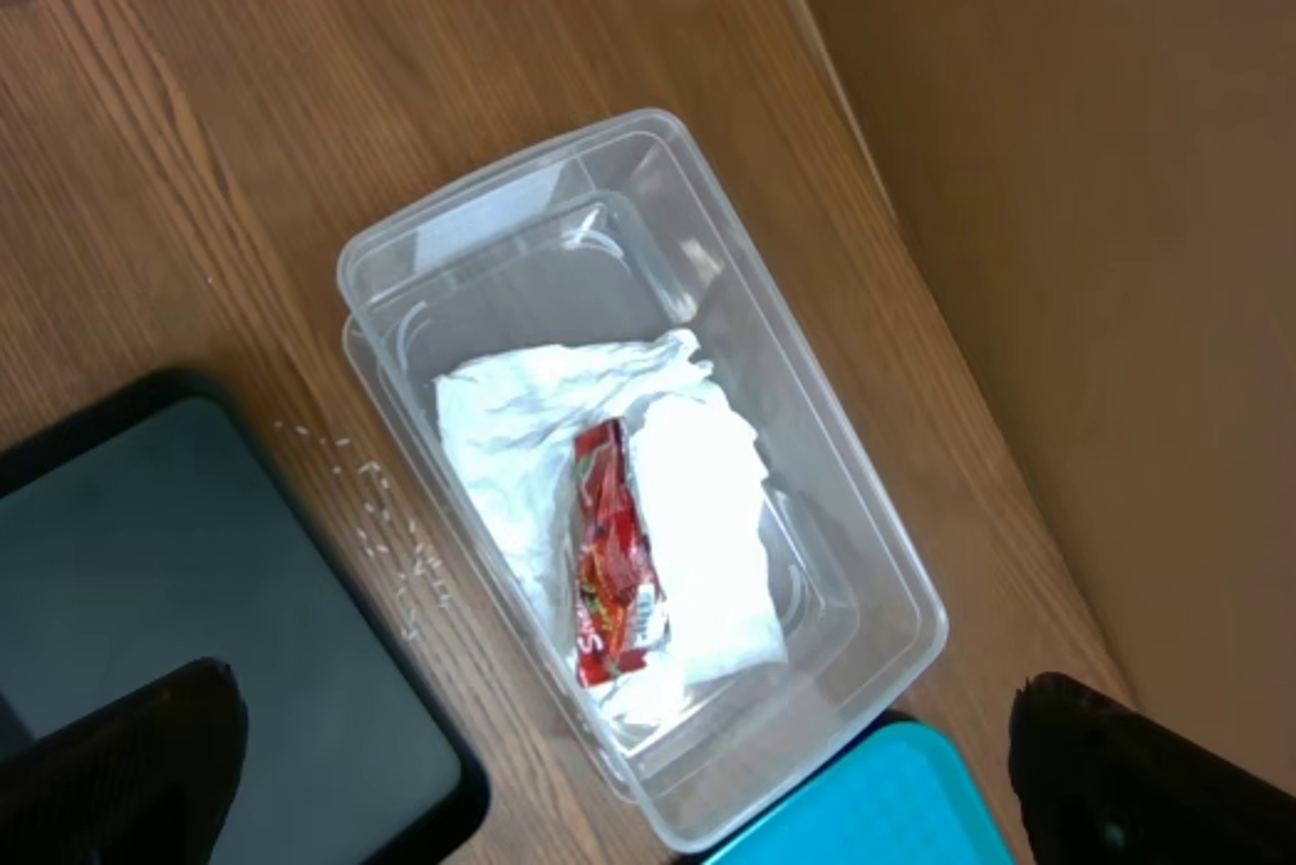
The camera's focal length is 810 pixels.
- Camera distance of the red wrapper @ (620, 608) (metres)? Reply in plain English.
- Seen from the camera, the red wrapper @ (620, 608) lies at a depth of 0.41 metres.
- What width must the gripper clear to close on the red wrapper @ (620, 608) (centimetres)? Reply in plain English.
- The span of the red wrapper @ (620, 608) from edge to edge is 4 centimetres.
